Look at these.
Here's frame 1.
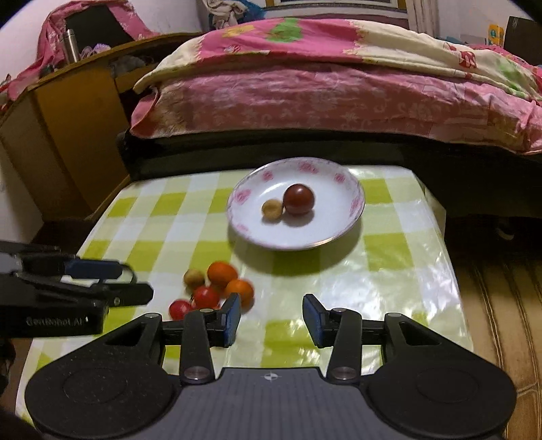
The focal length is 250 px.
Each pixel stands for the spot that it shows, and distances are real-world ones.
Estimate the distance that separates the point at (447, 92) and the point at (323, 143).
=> Approximately 244 millimetres.
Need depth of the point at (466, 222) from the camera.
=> Looks like 611 millimetres.
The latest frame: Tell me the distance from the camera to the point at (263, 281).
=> It's 286 millimetres away.
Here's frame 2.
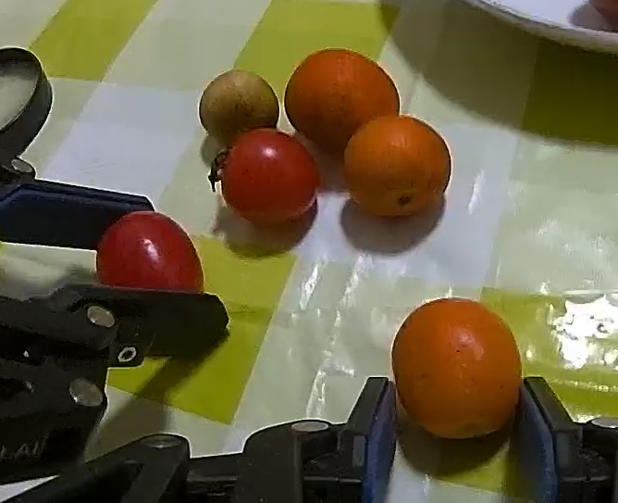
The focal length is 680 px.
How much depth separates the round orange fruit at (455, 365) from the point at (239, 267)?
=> 72 millimetres farther.
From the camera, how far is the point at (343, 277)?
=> Approximately 197 millimetres.
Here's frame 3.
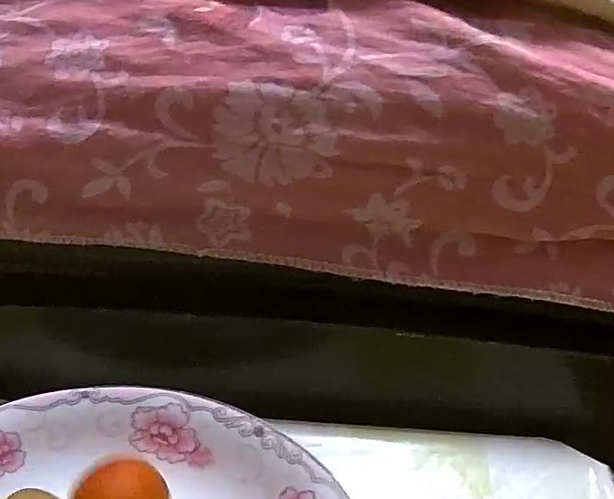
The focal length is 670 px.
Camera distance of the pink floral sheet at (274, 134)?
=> About 238 millimetres.
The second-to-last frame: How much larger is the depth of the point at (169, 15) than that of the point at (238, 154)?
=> 81 millimetres.
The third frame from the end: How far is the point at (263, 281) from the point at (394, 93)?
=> Close to 343 millimetres.
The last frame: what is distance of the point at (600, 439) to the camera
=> It's roughly 265 millimetres from the lens.
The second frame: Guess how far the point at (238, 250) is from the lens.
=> I'd say 211 millimetres.
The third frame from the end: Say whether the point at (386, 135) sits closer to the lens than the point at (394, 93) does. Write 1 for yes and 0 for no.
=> 0
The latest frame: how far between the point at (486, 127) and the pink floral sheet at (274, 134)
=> The distance is about 76 millimetres.
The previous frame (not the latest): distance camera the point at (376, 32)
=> Its depth is about 248 millimetres.
